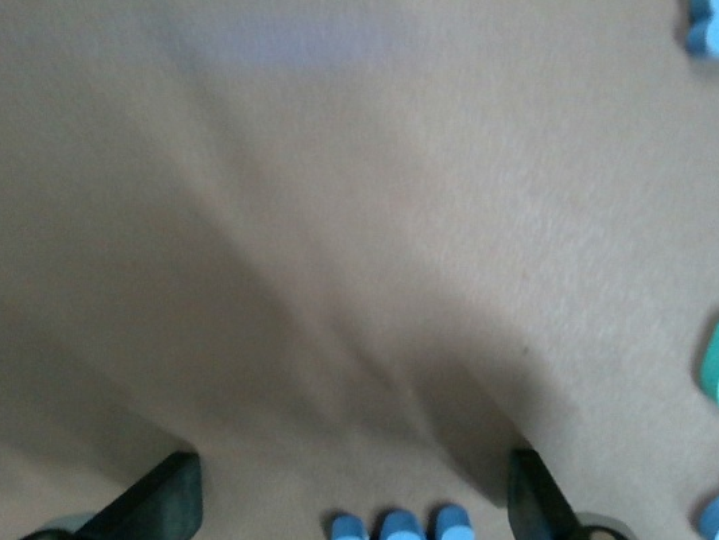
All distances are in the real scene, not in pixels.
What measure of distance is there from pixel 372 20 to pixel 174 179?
56mm

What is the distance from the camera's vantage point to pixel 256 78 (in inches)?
4.51

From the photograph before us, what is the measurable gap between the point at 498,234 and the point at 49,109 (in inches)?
4.10

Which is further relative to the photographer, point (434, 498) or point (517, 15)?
point (434, 498)

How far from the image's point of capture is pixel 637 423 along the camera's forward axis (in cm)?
13.5

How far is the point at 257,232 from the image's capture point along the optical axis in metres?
0.12

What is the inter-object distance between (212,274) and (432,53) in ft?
0.23

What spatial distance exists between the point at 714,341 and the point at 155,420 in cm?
14.5

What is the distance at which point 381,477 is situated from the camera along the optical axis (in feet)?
0.46

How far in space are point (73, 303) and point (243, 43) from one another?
0.07 meters

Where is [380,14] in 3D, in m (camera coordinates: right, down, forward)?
(0.005, -0.054, 0.111)

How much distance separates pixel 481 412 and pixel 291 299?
5.8 cm

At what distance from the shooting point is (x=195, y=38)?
0.11 m

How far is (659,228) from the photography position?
121mm

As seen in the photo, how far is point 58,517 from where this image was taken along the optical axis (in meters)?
0.14

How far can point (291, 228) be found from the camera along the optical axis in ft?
0.40

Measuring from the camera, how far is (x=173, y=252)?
12.5 cm

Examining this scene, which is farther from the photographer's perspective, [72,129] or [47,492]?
[47,492]

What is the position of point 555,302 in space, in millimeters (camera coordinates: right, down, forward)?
(49, 8, 127)

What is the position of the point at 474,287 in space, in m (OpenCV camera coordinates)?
(0.028, 0.004, 0.126)

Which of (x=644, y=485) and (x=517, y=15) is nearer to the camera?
(x=517, y=15)
